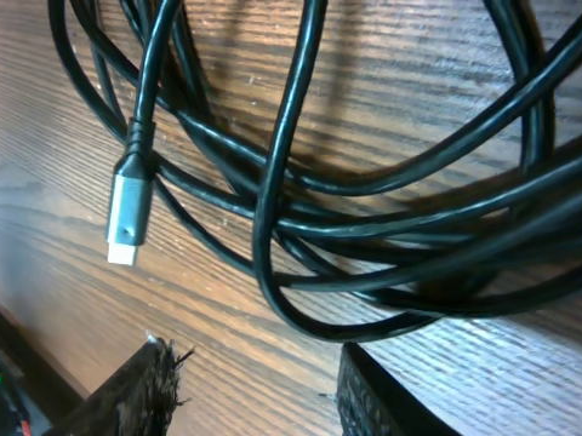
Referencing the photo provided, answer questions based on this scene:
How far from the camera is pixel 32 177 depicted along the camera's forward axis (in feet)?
0.741

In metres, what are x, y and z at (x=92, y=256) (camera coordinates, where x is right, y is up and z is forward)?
(-0.112, -0.022, 0.214)

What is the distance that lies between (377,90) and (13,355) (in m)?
0.412

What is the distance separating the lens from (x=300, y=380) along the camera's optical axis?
14.7cm

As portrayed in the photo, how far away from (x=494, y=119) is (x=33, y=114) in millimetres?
215

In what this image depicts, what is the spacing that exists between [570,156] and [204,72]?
9.7cm

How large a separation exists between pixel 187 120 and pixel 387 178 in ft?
0.202

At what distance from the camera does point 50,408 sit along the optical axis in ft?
1.016

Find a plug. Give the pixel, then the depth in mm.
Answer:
[125, 218], 107 mm

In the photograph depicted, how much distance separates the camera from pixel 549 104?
0.074 metres

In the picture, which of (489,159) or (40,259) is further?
(40,259)

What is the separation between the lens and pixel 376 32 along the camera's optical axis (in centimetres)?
8.9

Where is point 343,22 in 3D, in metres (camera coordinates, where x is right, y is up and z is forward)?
(0.012, 0.046, 0.092)

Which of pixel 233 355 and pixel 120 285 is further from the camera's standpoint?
pixel 120 285

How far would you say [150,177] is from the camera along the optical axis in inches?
4.17

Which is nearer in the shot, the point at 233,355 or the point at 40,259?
the point at 233,355

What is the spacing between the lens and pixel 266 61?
0.107 meters

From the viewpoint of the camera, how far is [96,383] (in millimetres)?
287
